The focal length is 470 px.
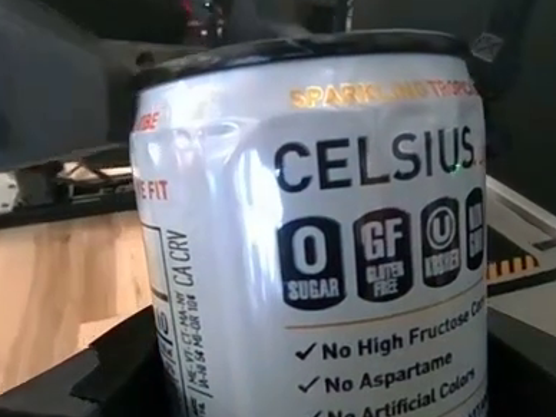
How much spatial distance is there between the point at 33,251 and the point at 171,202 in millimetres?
519

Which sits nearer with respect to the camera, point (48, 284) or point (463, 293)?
point (463, 293)

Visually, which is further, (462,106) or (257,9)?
(257,9)

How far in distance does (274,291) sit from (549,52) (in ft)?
7.742

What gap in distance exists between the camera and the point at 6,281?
46.2 cm

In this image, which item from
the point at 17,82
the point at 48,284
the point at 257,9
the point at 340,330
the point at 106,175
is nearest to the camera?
the point at 340,330

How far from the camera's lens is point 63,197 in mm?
579

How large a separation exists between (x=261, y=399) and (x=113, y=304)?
405mm

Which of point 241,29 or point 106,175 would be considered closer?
point 241,29

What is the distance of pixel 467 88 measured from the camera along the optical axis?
6.7 cm

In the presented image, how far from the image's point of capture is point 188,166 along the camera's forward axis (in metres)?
0.062

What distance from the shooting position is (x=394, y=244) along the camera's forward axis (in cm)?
6.0

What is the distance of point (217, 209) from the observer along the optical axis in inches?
2.39

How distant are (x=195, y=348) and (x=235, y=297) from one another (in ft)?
0.038

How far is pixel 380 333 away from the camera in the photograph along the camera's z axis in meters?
0.061

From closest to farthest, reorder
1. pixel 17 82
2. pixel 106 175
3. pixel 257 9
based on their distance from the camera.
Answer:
pixel 17 82 → pixel 257 9 → pixel 106 175

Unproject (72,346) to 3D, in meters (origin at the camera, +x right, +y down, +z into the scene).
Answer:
(-0.173, 0.116, 0.385)

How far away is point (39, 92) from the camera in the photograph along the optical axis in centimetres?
8.1

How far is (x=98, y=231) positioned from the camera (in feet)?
1.807

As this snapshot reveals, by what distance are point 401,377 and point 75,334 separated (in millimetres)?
396

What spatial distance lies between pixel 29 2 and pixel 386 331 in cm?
8.7

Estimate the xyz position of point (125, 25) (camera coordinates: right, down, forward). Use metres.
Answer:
(-0.047, -0.056, 0.144)

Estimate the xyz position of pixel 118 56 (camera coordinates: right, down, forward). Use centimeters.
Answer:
(-2.5, -2.4, 7.3)
